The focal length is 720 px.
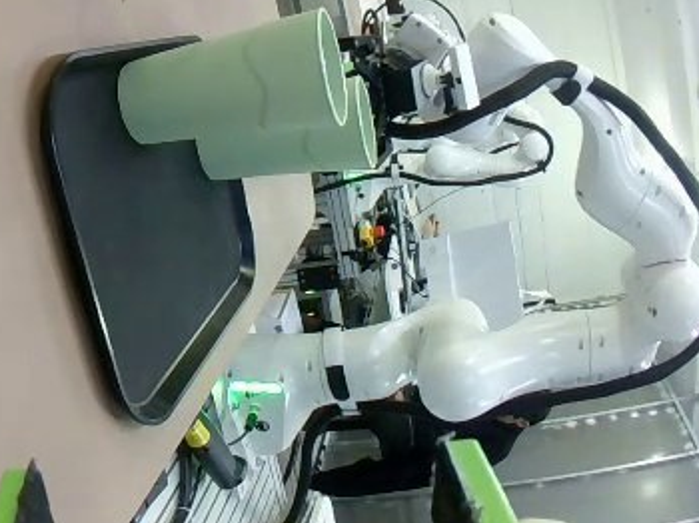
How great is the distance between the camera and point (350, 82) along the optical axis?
2.029ft

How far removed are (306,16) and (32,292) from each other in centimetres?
25.5

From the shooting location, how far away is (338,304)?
113.55 inches

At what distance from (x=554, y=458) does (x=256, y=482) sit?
3.559 m

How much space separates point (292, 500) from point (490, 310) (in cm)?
150.4

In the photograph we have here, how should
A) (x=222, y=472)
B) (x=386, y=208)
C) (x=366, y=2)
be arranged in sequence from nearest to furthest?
(x=222, y=472), (x=366, y=2), (x=386, y=208)

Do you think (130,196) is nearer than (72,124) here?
No

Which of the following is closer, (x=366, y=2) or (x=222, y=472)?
(x=222, y=472)

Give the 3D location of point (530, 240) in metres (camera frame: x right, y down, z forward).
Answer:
(1.449, -0.154, 5.678)

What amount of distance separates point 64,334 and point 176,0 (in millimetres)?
378

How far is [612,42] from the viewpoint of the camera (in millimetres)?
5120

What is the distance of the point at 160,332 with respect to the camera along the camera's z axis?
53.9 centimetres

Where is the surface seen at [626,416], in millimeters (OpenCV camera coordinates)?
(1861, 1039, 4545)

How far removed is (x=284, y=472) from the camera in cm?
131.0

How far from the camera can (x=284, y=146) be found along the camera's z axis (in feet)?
2.096

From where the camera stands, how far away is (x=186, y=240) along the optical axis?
60.7 centimetres

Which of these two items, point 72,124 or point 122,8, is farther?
point 122,8

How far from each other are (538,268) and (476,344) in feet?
16.365

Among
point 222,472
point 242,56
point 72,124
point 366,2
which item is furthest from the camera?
point 366,2

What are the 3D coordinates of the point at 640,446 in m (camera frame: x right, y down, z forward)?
(1.841, 1.163, 4.219)

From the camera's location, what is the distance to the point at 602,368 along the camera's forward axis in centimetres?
96.3

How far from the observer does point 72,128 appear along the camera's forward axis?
1.434 feet

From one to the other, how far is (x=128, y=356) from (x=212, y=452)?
43.5cm
